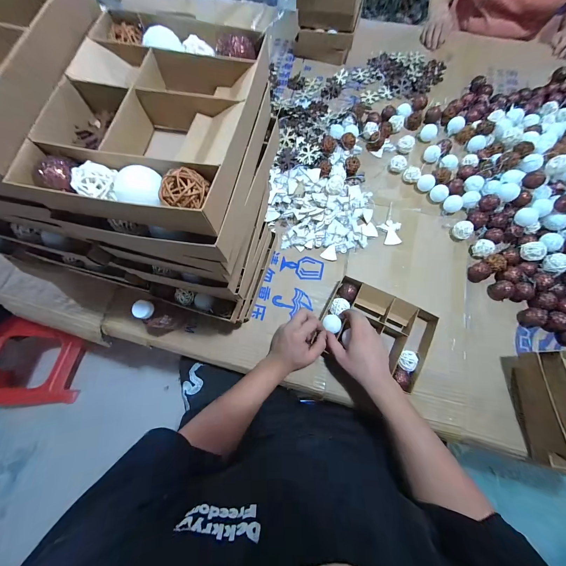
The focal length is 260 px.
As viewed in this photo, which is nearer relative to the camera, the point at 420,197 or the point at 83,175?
the point at 83,175

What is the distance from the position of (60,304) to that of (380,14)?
2799 millimetres

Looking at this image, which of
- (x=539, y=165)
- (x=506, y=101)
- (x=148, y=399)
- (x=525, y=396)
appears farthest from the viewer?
(x=148, y=399)

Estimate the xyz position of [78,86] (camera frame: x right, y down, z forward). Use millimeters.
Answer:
(-188, -180, 234)

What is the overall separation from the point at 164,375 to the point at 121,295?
2.628ft

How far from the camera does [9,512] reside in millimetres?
1075

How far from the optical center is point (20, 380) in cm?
129.7

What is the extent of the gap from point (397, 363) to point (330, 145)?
527 mm

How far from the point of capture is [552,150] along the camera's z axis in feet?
1.914

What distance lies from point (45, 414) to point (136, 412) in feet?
1.339

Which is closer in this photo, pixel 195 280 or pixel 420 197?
pixel 195 280

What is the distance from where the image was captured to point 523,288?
54.2 centimetres

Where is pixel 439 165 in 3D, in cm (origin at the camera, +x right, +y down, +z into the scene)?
(39.9, -30.1, 65.3)

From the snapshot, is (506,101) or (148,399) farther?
(148,399)

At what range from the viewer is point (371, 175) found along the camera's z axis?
69.7 cm

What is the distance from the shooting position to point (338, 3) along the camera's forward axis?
666 millimetres

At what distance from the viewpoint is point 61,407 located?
116.7cm

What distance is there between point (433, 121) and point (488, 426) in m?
0.748

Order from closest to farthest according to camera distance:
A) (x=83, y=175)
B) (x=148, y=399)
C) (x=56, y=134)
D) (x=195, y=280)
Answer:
(x=83, y=175)
(x=56, y=134)
(x=195, y=280)
(x=148, y=399)

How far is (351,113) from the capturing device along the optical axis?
69.1 cm

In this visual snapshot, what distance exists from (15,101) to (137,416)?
1.322 m

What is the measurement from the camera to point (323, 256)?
0.603m

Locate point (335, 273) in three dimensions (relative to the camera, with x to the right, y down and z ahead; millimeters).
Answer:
(122, -21, 592)
